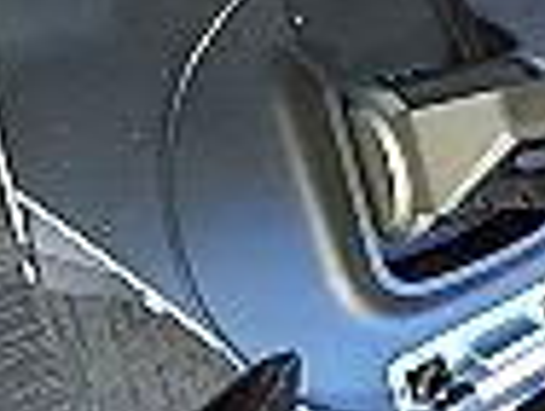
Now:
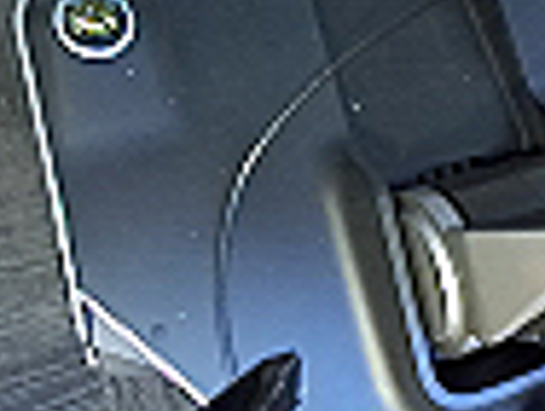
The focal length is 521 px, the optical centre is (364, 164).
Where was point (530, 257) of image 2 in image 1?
[473, 120]
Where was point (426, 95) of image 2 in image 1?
[367, 9]
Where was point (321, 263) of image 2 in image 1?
[270, 164]
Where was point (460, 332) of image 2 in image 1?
[408, 216]
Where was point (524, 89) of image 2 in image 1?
[460, 2]
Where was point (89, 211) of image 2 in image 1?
[22, 110]
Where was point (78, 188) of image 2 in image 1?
[8, 89]
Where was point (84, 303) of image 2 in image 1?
[22, 204]
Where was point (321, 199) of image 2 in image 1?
[268, 102]
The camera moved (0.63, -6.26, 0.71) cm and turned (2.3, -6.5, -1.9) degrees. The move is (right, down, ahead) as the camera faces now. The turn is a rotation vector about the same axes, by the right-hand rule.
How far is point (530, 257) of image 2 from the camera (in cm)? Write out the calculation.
Same point in image 1: (473, 120)
Lens distortion: small
Corrected for the turn = (473, 120) rotated by (-2.3, 6.5, 1.9) degrees = (537, 145)
Shift in y = 145 − 257 = -112 px
Pixels from centre = 145 − 164 = -19 px
Depth = (focal length × move down − pixels from centre × move ahead) / shift = (521 × (-6.26) − (-19) × 0.71) / (-112) = (-3261.46 − (-13.49)) / (-112) = -3247.97 / (-112) = 29.0 cm
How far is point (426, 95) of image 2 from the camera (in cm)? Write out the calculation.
Same point in image 1: (367, 9)
Lens distortion: small
Corrected for the turn = (367, 9) rotated by (-2.3, 6.5, 1.9) degrees = (431, 32)
Shift in y = 32 − 95 = -63 px
Pixels from centre = 32 − 164 = -132 px
Depth = (focal length × move down − pixels from centre × move ahead) / shift = (521 × (-6.26) − (-132) × 0.71) / (-63) = (-3261.46 − (-93.72)) / (-63) = -3167.74 / (-63) = 50.3 cm
